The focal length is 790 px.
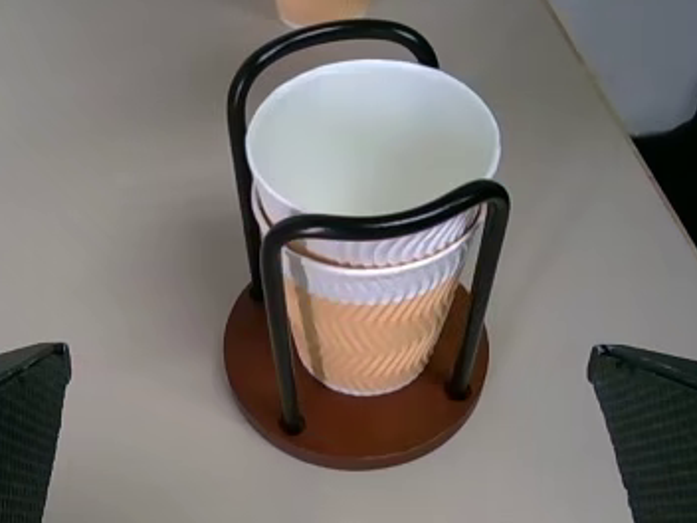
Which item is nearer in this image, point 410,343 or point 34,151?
point 410,343

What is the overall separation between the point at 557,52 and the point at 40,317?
0.952ft

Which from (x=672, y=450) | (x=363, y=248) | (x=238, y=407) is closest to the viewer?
(x=672, y=450)

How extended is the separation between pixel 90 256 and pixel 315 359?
4.82 inches

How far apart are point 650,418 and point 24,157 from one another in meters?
0.346

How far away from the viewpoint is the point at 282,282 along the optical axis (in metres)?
0.229

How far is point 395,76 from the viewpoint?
251 millimetres

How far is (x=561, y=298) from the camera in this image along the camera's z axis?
32.9 cm

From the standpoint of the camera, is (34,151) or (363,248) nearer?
(363,248)

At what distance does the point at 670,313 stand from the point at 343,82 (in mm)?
170

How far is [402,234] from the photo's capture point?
0.209 meters

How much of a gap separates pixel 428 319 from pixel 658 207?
158mm

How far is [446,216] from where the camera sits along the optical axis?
21.0 cm

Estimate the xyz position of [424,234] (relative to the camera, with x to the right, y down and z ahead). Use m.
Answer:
(0.020, -0.007, 0.216)

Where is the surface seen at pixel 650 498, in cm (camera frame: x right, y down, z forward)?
(3.5, 2.8, 9.6)

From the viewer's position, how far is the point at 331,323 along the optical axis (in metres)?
0.249

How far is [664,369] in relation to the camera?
0.308ft

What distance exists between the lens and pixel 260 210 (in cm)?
23.6

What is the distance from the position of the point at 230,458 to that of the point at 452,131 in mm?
137

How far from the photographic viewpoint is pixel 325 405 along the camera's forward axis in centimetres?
28.6

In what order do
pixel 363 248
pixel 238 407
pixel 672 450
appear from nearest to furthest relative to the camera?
1. pixel 672 450
2. pixel 363 248
3. pixel 238 407

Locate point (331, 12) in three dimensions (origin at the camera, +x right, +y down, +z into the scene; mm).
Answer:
(-10, -135, 434)
